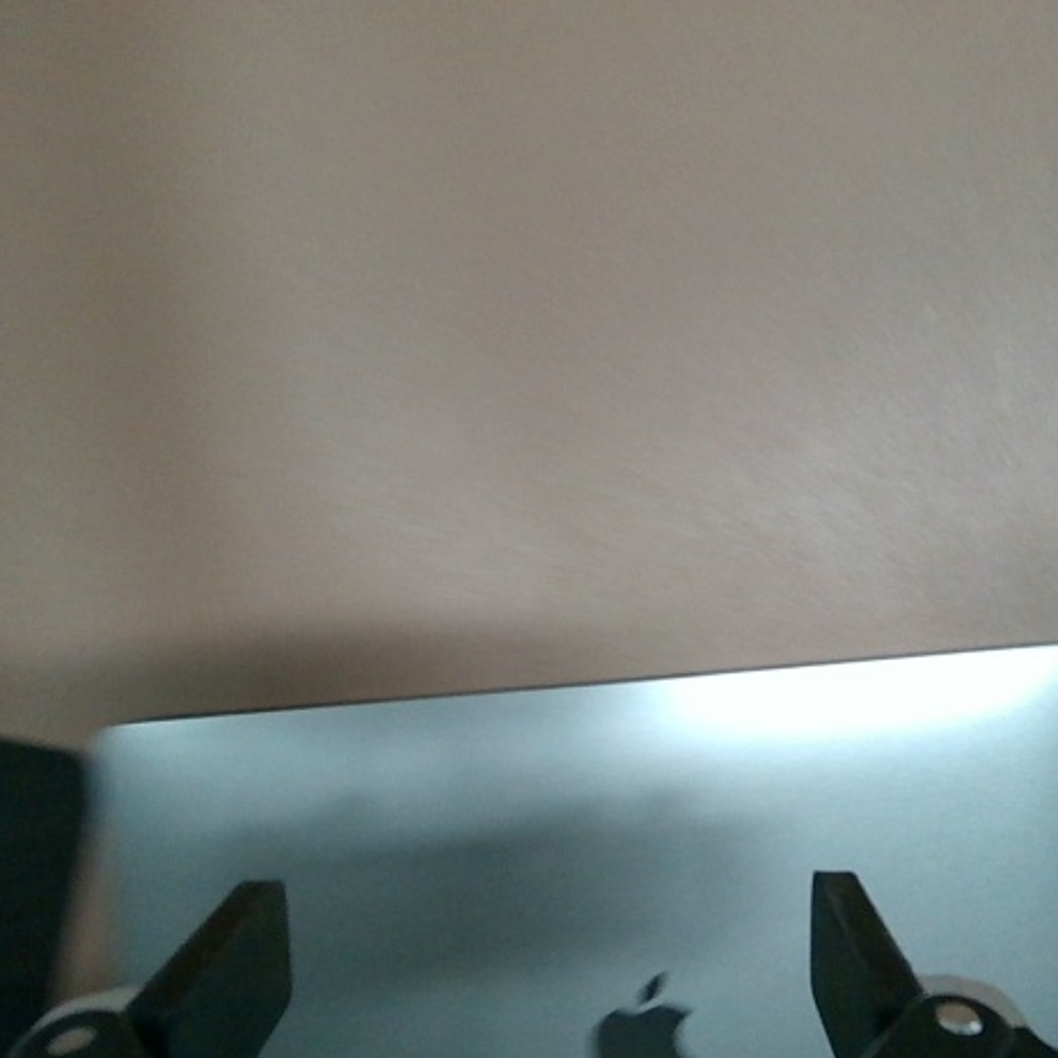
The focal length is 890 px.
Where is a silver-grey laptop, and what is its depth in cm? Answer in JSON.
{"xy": [518, 869], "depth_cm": 26.4}
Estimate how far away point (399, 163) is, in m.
0.272
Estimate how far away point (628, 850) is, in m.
0.265
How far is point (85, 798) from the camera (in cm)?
26.6
